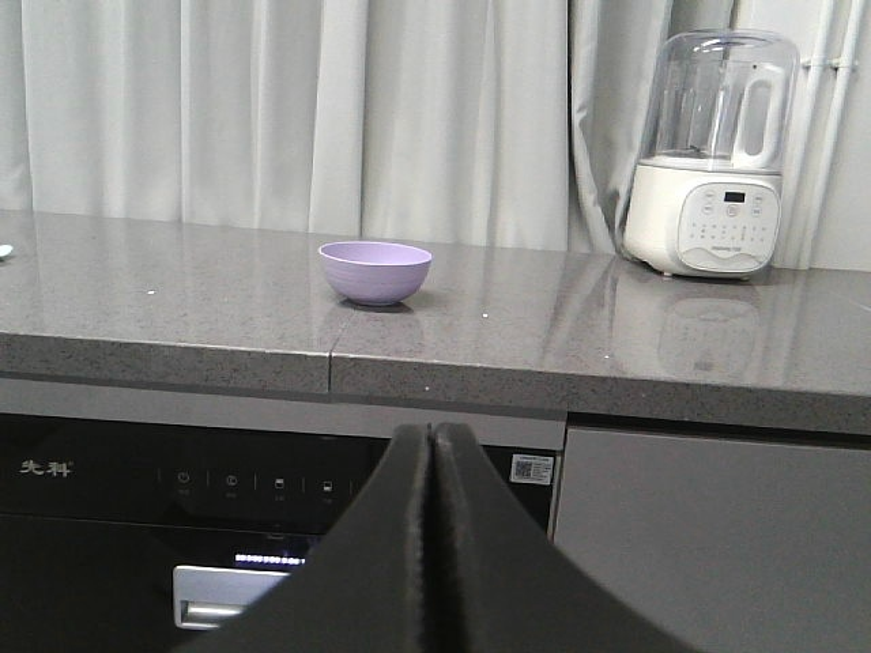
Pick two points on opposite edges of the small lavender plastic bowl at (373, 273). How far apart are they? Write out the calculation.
True span: about 11.5 cm
Edge pixels: (324, 273), (426, 273)
Span in the image = 426 - 324 = 102 px
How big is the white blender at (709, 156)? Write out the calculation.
True span: about 36.6 cm
Edge pixels: (695, 276), (724, 31)
Span in the image = sqrt((724 - 695)^2 + (276 - 31)^2) = 247 px
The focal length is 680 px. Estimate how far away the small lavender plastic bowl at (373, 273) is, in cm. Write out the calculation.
Depth = focal length * true span / span in the image = 680 * 11.5 / 102 = 76.7 cm
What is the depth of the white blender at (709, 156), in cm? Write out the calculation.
Depth = focal length * true span / span in the image = 680 * 36.6 / 247 = 100.8 cm
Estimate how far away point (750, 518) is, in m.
0.670
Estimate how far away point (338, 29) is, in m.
1.151
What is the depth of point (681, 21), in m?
1.183
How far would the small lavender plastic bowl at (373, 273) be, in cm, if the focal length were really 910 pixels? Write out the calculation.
Depth = focal length * true span / span in the image = 910 * 11.5 / 102 = 102.6 cm
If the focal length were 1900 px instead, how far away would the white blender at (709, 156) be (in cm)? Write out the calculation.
Depth = focal length * true span / span in the image = 1900 * 36.6 / 247 = 281.5 cm
